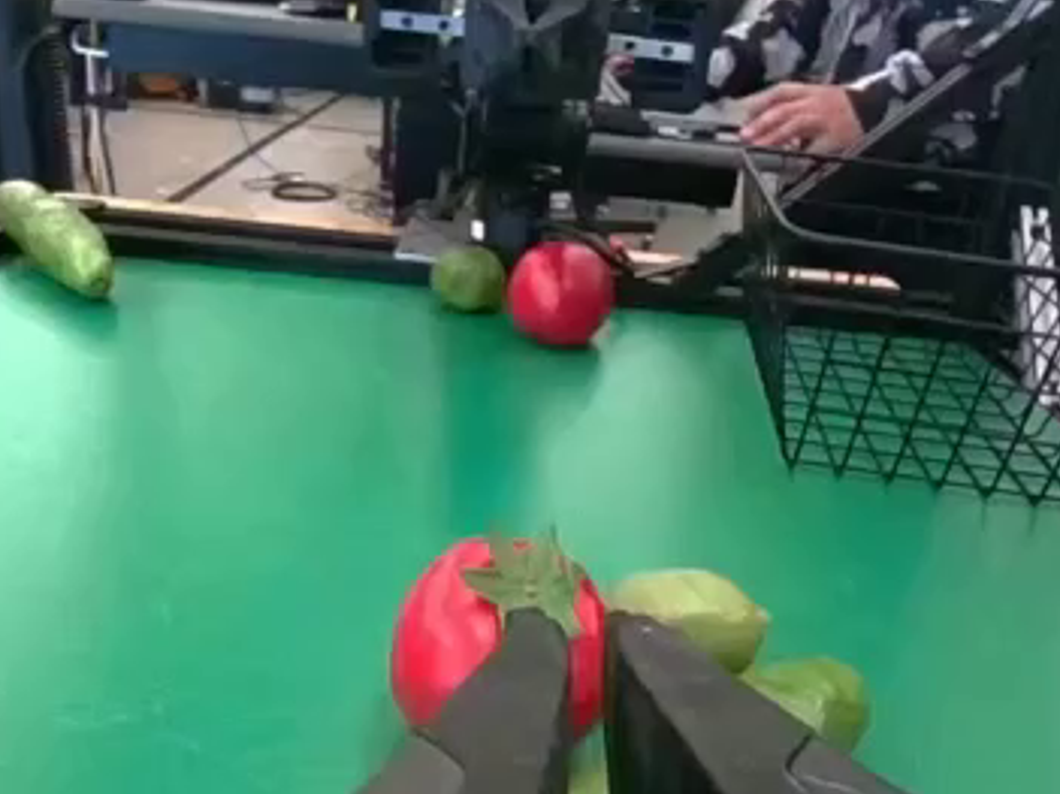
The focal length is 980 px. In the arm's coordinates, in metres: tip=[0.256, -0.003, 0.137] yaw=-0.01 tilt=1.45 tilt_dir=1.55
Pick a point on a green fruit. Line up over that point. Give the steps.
Green fruit: pixel (693, 602)
Where the gripper would land: below the image
Error right in the image ≈ 0.065 m
Error up in the image ≈ 0.178 m
Image right, in the arm's axes = (cos(yaw), sin(yaw)) = (cos(-0.01), sin(-0.01)) = (1.000, -0.010)
Image up, in the arm's axes = (-sin(yaw), cos(yaw)) = (0.010, 1.000)
Move = error right × image right + error up × image up = 0.065 × (1.000, -0.010) + 0.178 × (0.010, 1.000) = (0.067, 0.177) m
New position = tip + move = (0.256, -0.003) + (0.067, 0.177) = (0.323, 0.174) m
Distance to move = √(0.067² + 0.177²) = 0.189 m
Lined up already (within 0.02 m)? 0.189 ≥ 0.02, so no
